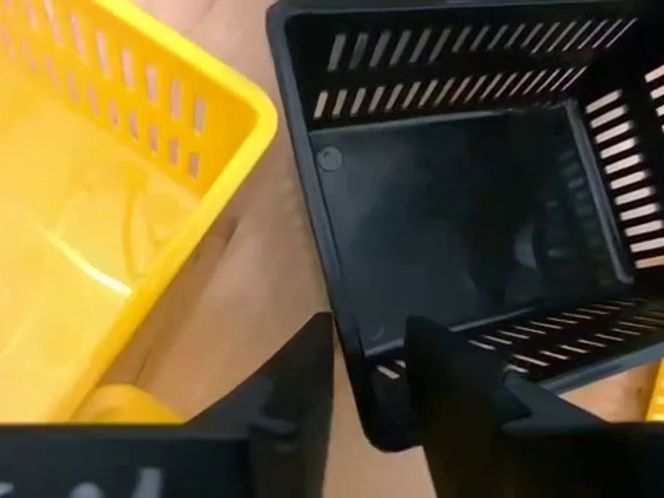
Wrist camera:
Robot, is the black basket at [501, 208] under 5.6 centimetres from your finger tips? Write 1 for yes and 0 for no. 0
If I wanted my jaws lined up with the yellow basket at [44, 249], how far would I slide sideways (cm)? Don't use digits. Ten centimetres to the left
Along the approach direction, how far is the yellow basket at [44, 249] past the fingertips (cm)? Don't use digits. Three centimetres
